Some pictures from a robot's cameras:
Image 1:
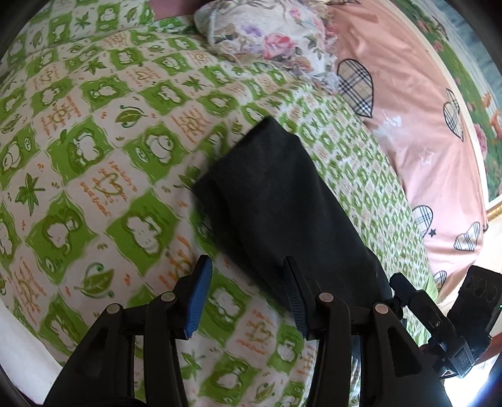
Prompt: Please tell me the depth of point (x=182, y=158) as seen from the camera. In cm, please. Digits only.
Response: 14.2

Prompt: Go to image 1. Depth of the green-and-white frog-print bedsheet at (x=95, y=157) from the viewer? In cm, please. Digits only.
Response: 9.8

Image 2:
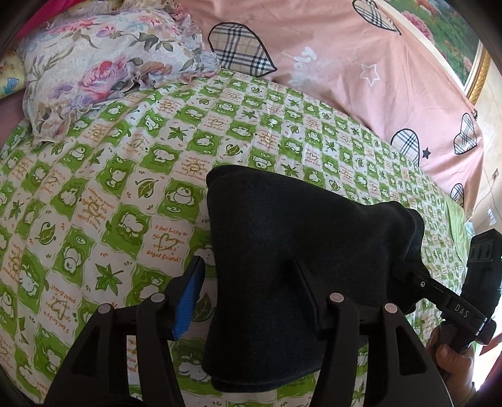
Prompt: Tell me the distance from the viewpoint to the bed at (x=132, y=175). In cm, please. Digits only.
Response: 17.1

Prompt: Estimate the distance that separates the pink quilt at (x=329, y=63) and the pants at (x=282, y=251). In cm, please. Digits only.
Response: 43.8

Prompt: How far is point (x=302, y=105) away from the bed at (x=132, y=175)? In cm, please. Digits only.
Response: 34.4

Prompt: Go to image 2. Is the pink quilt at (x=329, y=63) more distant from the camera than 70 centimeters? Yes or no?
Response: no

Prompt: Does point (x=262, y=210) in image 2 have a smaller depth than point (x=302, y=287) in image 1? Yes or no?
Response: no

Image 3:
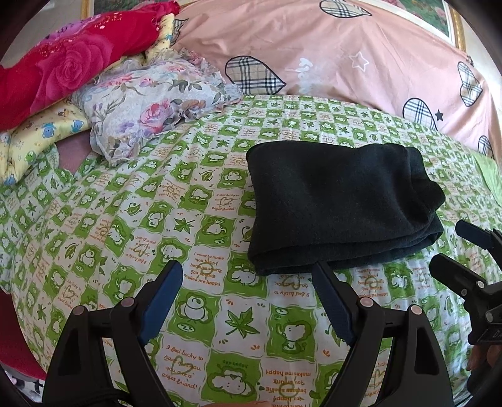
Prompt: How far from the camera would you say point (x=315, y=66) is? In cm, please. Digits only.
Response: 39.0

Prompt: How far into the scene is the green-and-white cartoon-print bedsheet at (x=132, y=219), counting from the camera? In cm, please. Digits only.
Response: 21.0

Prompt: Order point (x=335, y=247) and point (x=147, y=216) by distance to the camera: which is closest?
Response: point (x=335, y=247)

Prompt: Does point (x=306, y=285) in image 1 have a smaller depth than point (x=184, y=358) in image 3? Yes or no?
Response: yes

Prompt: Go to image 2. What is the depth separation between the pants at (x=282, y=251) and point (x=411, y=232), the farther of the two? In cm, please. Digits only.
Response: 2.5

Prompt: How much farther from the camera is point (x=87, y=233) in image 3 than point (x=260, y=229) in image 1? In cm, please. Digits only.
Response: 5.1

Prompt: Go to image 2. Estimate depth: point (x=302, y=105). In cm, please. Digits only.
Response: 34.8

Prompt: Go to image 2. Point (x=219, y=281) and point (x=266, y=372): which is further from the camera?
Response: point (x=219, y=281)

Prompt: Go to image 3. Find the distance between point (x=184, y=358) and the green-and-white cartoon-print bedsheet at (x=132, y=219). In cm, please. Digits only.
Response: 17.3

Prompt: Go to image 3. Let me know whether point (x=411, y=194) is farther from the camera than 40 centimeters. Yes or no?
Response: no

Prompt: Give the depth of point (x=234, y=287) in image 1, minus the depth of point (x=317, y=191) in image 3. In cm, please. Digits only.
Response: -3.7

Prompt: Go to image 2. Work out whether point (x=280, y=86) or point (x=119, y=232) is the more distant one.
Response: point (x=280, y=86)

